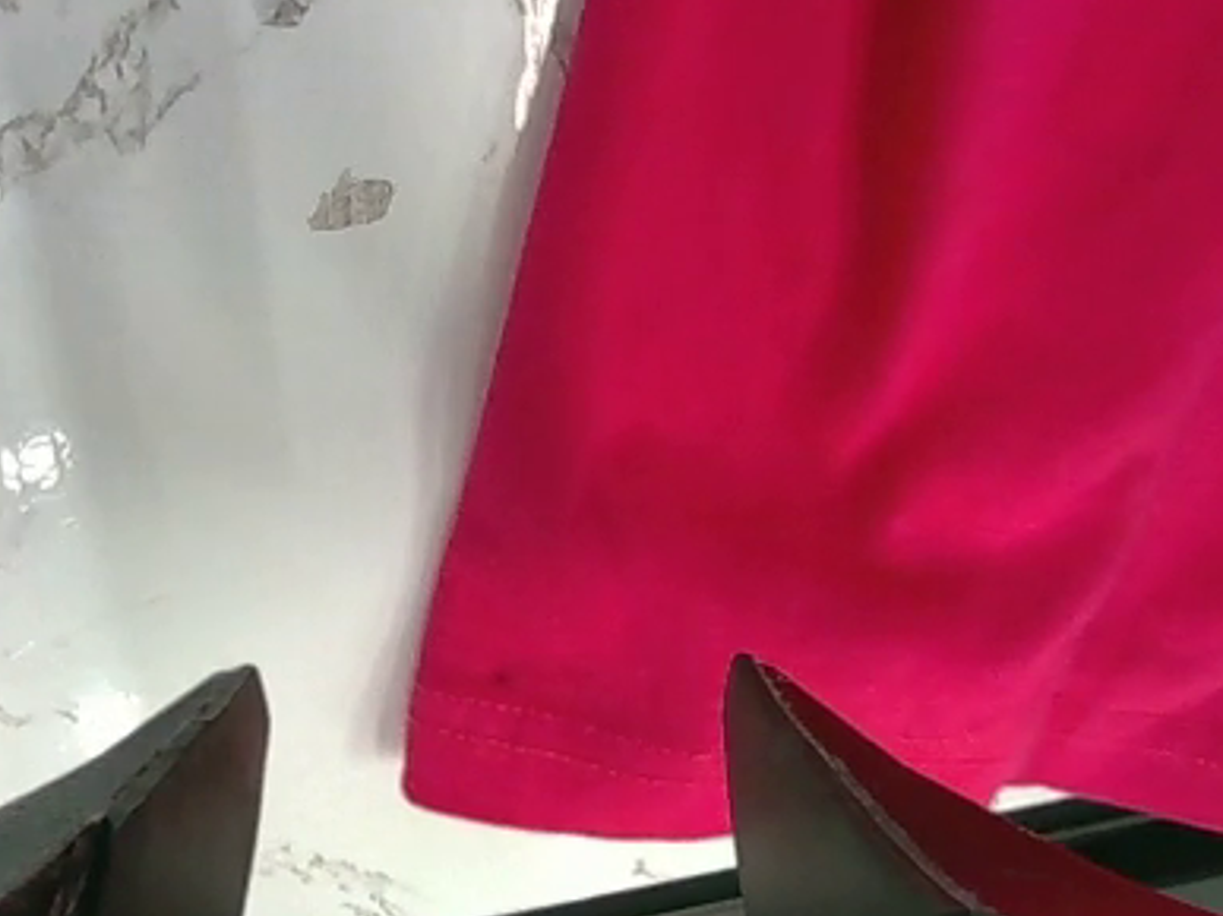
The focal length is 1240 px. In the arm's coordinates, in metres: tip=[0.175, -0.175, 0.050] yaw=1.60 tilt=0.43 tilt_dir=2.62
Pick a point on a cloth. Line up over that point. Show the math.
Cloth: at (1000, 349)
Where the gripper would land: (424, 534)
Gap right in the picture ≈ 0.086 m
Gap up in the picture ≈ 0.026 m
Picture right, in the arm's axes = (cos(yaw), sin(yaw)) = (cos(1.60), sin(1.60)) = (-0.029, 1.000)
Picture up, in the arm's axes = (-sin(yaw), cos(yaw)) = (-1.000, -0.029)
Move = gap right × picture right + gap up × picture up = 0.086 × (-0.029, 1.000) + 0.026 × (-1.000, -0.029) = (-0.028, 0.085) m
Goal = tip + move = (0.175, -0.175) + (-0.028, 0.085) = (0.147, -0.090) m
Length of the move = √((-0.028)² + 0.085²) = 0.089 m
Lined up to begin with (within 0.02 m)? 0.089 ≥ 0.02, so no
